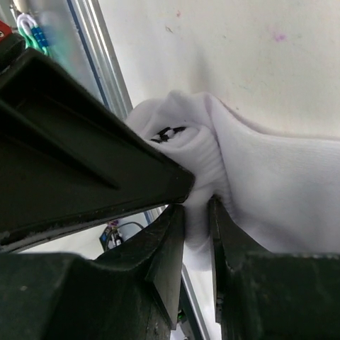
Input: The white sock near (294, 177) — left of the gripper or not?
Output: nope
